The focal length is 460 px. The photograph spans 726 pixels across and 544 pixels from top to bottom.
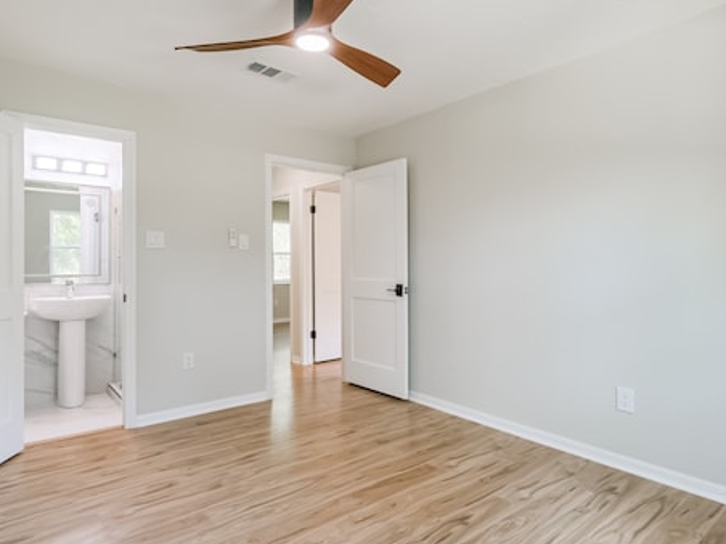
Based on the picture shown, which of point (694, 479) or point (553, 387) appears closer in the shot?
point (694, 479)

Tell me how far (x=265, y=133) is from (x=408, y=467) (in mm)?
2804

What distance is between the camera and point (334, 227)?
17.2 ft

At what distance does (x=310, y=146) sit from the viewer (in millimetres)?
4122

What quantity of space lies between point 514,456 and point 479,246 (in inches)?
55.9

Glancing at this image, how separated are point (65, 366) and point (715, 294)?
176 inches

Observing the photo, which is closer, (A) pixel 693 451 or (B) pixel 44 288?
(A) pixel 693 451

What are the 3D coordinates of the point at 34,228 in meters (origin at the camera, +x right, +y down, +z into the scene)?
(-2.81, -0.37, 3.93)

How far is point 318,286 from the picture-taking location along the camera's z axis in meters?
5.16

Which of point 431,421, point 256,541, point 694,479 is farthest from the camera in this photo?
point 431,421

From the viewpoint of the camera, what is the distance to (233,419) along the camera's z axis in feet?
11.1

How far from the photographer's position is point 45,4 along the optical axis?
216 centimetres

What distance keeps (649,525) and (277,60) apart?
307 centimetres

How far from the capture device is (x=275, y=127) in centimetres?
389

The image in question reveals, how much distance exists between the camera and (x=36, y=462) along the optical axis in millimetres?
2674

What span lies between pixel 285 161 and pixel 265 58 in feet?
4.22

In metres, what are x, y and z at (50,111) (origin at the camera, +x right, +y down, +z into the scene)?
(-1.96, -1.01, 2.88)

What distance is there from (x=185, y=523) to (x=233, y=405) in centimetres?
165

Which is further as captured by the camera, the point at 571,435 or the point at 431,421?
the point at 431,421

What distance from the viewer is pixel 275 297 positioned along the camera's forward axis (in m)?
8.21

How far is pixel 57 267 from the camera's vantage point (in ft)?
13.2

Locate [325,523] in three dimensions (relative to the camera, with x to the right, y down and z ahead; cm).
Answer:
(-17, 112, 205)

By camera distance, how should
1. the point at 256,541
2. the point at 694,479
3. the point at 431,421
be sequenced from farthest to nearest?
the point at 431,421
the point at 694,479
the point at 256,541
